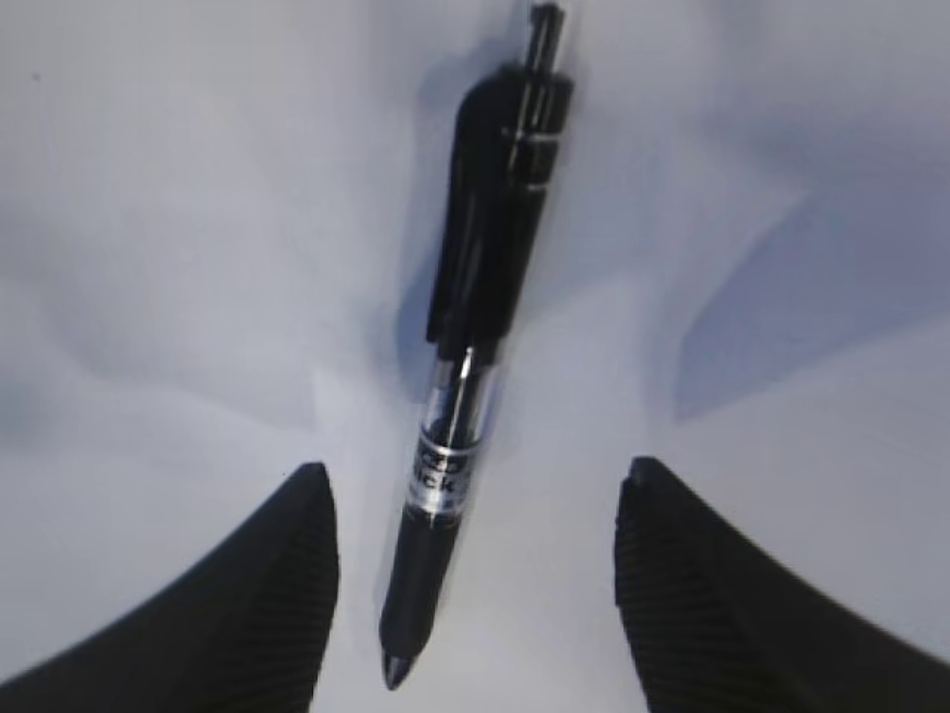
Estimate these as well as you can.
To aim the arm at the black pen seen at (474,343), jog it 1 mm right and 20 mm up.
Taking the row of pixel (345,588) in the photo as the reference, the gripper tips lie above it.
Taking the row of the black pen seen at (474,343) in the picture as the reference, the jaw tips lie below it.
